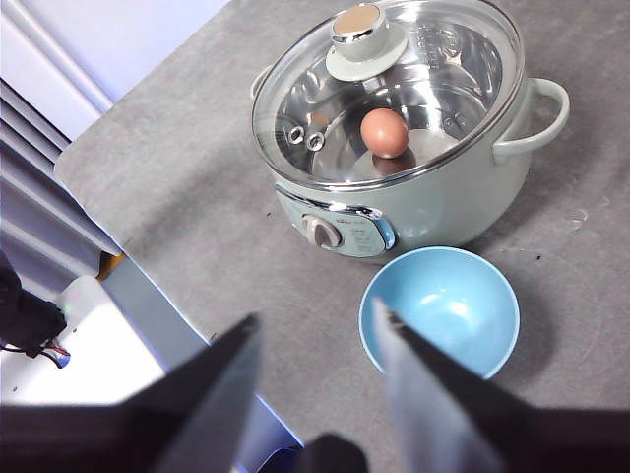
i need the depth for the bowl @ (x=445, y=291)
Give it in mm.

387 millimetres.

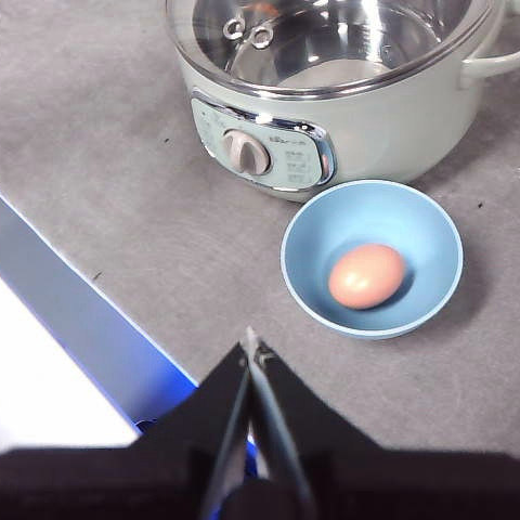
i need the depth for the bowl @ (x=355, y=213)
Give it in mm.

373 millimetres.

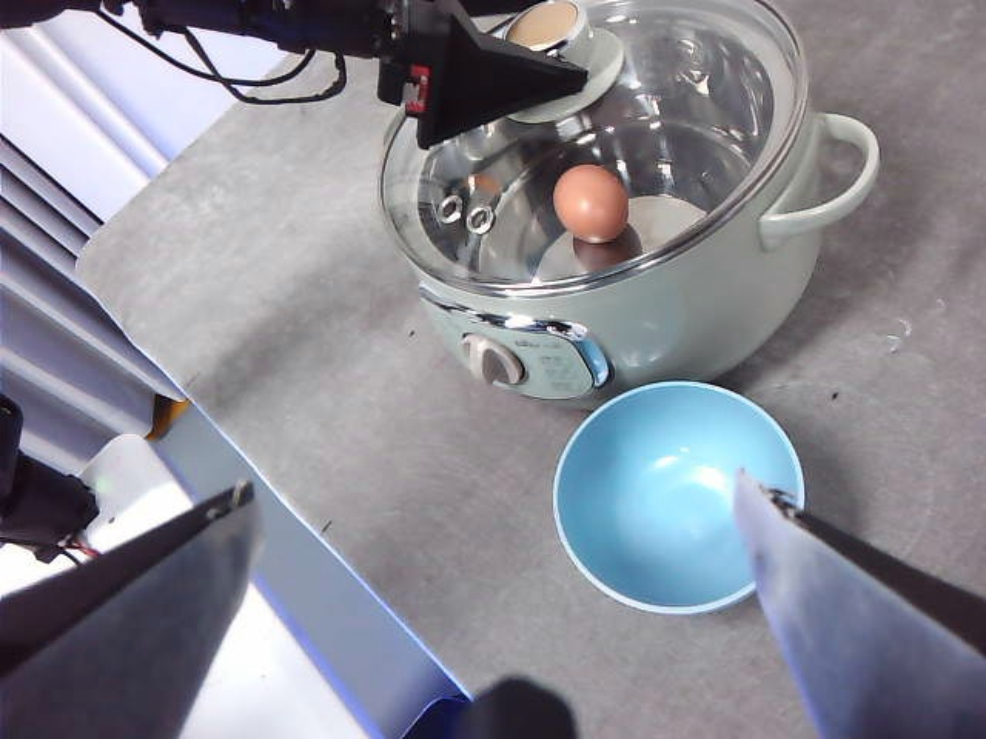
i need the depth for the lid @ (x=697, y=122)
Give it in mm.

440 millimetres.

